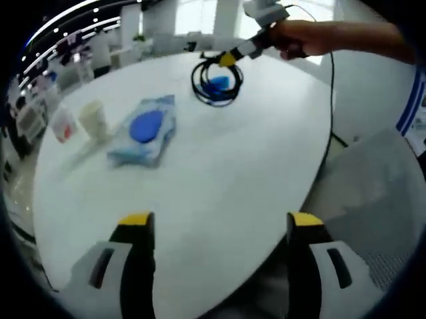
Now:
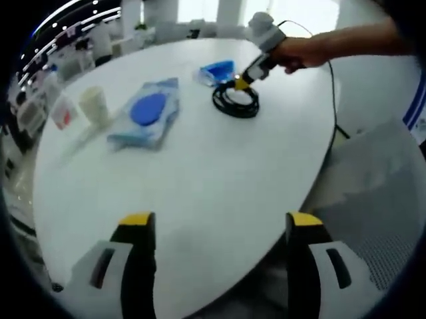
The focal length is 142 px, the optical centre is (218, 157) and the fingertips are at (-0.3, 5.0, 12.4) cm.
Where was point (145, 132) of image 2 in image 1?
[143, 150]
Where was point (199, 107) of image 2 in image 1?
[196, 123]
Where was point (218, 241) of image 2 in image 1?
[217, 249]
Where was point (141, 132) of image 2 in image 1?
[139, 150]
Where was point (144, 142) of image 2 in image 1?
[142, 160]
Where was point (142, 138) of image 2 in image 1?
[140, 156]
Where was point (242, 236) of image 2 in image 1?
[241, 244]
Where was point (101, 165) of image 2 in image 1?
[101, 181]
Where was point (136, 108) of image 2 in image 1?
[135, 124]
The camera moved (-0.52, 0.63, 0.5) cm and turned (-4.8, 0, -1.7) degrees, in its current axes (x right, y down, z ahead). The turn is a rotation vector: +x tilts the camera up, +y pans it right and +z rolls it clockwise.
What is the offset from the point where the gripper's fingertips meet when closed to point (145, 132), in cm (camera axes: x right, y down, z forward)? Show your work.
In image 1: (143, 150)
Lens distortion: too large to triangulate
Depth by eye ≈ 21.6 cm
Right of the camera ≈ -12.4 cm
Down from the camera ≈ -4.2 cm
Offset = (right, down, depth) - fingertips = (-12.4, -4.2, 21.6) - (-0.3, 5.0, 12.4) = (-12.1, -9.2, 9.2) cm
Between the fingers? no
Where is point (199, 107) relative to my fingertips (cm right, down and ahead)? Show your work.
In image 1: (196, 123)
Lens distortion: small
Without the rotation = (196, 123) rotated by (4.8, 0, 1.7) degrees = (197, 109)
Shift in x = 197 - 199 = -2 px, too small to triangulate
Depth by eye ≈ 28.6 cm
Right of the camera ≈ -4.0 cm
Down from the camera ≈ -10.6 cm
Offset = (right, down, depth) - fingertips = (-4.0, -10.6, 28.6) - (-0.3, 5.0, 12.4) = (-3.7, -15.6, 16.2) cm
Between the fingers? no
